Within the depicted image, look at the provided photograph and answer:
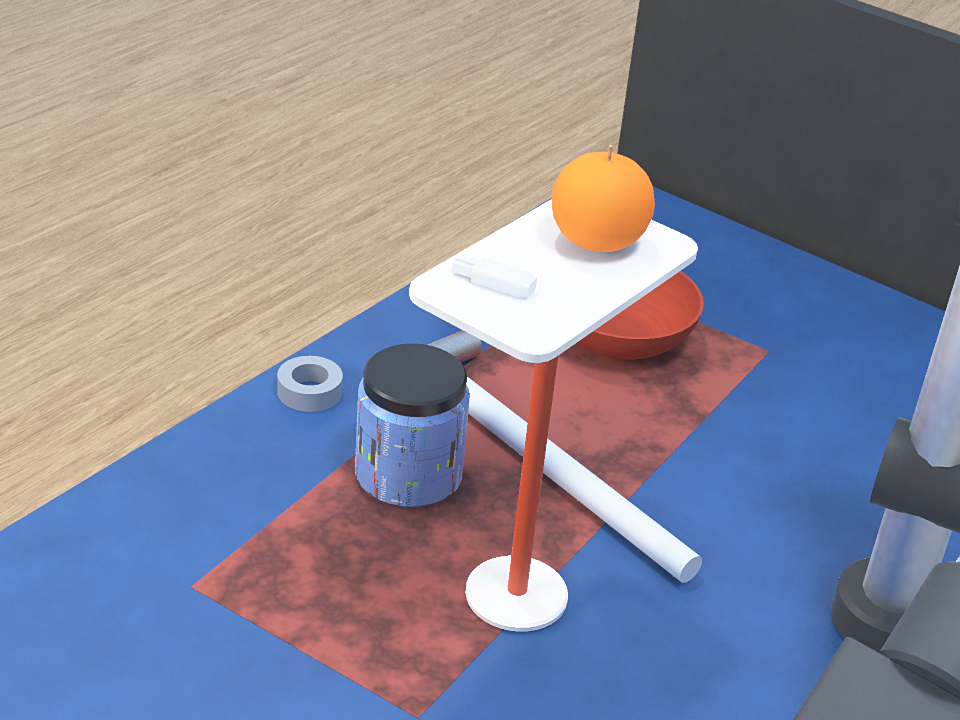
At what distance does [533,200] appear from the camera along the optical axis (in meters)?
3.426

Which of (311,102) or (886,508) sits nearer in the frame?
(886,508)

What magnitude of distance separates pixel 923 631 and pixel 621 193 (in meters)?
0.355

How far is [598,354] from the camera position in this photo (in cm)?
147.2

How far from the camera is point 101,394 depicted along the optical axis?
275.8 cm

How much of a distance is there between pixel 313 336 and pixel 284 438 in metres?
1.623

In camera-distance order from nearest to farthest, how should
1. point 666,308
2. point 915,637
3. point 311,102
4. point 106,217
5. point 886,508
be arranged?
1. point 915,637
2. point 886,508
3. point 666,308
4. point 106,217
5. point 311,102

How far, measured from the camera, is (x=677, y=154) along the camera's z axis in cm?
175.9

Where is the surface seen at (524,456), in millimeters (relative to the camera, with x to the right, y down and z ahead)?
(31, 68, 1121)

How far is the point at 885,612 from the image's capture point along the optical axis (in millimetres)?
1172

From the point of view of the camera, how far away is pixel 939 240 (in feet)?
5.259

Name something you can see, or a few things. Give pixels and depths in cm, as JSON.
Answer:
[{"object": "jar", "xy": [411, 425], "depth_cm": 122.2}, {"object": "hammer", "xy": [575, 474], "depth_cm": 129.0}]

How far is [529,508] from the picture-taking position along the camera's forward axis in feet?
3.750

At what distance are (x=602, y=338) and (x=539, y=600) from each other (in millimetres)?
307

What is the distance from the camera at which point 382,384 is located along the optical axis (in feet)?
4.034

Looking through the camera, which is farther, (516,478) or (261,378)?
(261,378)

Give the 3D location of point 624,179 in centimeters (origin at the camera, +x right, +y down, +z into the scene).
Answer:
(9.2, -11.5, 101.2)

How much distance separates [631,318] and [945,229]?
34.3 cm
